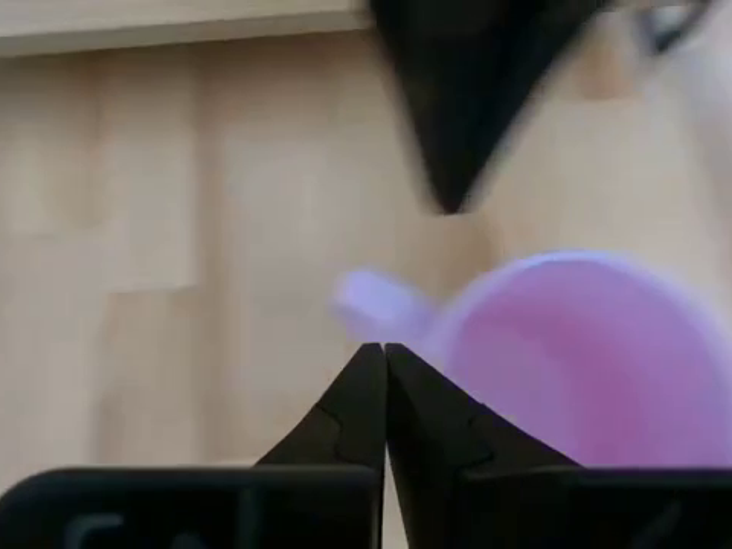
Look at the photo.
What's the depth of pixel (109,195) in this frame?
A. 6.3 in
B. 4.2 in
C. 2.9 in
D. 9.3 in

D

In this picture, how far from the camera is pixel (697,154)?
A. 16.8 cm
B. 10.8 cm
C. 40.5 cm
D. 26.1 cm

D

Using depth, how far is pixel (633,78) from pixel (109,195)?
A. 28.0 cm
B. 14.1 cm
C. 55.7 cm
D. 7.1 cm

A

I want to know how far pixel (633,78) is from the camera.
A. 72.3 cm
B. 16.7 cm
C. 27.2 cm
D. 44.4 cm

C

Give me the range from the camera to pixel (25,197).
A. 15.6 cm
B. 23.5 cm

B

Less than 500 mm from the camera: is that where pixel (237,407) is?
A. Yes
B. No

A

